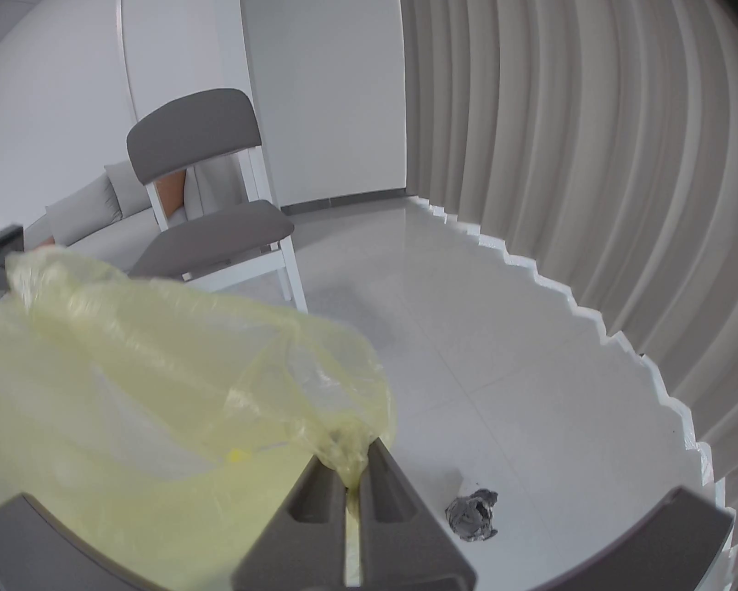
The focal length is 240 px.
the point at 327,182 z distance from camera	184 cm
farther target (the point at 328,280, the point at 423,385)	The point at 328,280
point-to-point distance the point at 470,409–the point at 423,385	15 cm
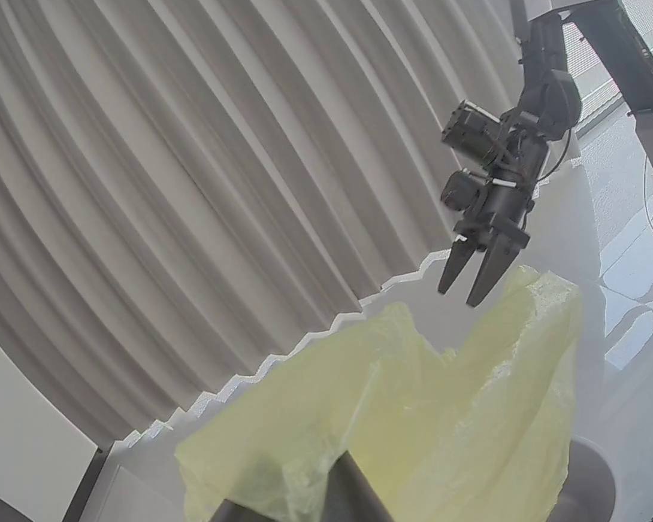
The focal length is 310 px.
the point at 57,87 z distance from camera	96 cm
farther target (the point at 508,221, the point at 124,55)	The point at 124,55
point-to-point distance the point at 147,42–the point at 80,29	38 cm
